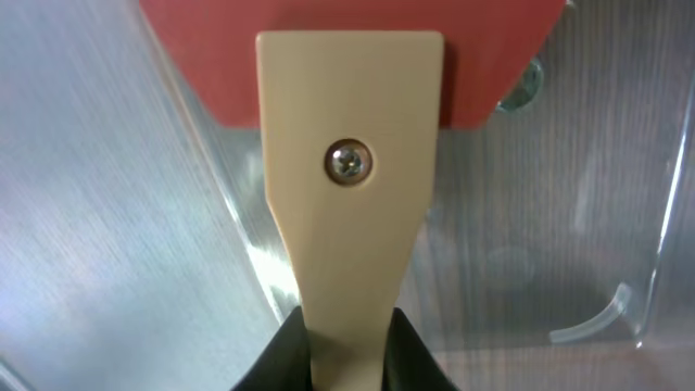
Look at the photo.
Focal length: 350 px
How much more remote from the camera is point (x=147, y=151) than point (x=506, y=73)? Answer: 7.7 cm.
